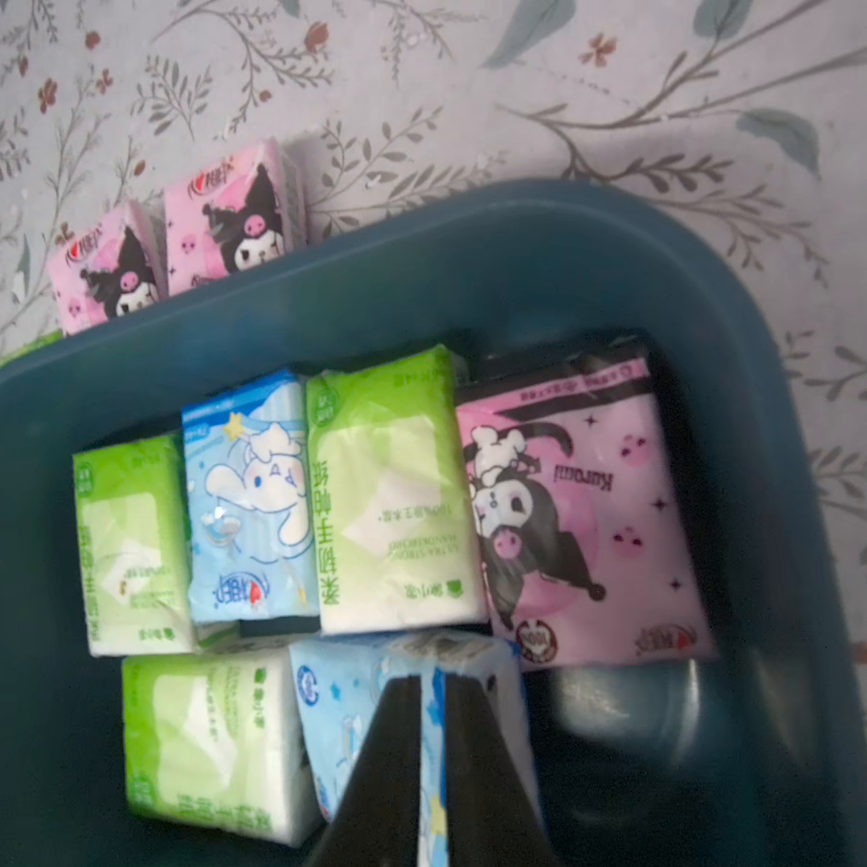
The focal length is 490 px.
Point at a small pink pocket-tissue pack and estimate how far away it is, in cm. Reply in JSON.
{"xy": [586, 558], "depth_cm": 11.9}
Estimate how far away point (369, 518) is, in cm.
14.2
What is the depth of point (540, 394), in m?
0.127
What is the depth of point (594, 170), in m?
0.157
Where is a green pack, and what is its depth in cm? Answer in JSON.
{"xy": [391, 506], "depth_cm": 14.0}
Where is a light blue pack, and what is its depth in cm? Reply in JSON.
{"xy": [245, 433], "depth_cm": 16.2}
